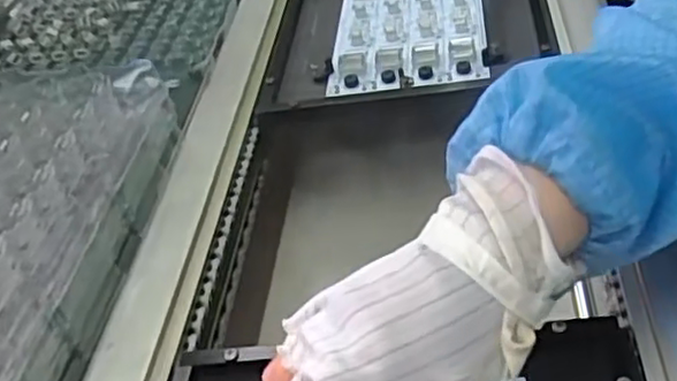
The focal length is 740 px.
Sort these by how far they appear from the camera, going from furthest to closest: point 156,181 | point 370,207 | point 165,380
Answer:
point 370,207 > point 156,181 > point 165,380

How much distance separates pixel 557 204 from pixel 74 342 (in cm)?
26.9

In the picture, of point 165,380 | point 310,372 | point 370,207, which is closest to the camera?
point 310,372

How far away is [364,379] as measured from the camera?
11.15 inches

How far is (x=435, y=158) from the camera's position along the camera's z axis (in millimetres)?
645

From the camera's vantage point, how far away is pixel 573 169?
0.981 feet

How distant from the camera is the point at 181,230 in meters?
0.489

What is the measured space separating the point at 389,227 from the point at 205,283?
7.23 inches

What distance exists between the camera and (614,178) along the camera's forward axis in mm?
298

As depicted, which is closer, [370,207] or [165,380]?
[165,380]

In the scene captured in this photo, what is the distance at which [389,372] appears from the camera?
0.283 metres

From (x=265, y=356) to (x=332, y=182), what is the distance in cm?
27.6

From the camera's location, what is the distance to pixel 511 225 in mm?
302

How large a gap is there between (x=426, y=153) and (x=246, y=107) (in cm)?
16.9

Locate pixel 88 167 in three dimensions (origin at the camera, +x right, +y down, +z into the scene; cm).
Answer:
(-15.3, -1.6, 48.4)

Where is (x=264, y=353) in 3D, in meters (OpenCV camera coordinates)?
(-0.037, 0.084, 0.405)

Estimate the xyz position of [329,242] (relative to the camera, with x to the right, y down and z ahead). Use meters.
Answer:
(-0.005, 0.040, 0.611)

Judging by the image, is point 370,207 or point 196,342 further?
point 370,207

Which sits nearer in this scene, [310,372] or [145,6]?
[310,372]

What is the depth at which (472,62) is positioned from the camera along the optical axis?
56.3 cm

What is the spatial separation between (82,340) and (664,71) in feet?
1.081

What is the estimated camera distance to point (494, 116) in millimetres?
331

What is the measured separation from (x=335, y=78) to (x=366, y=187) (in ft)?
0.346
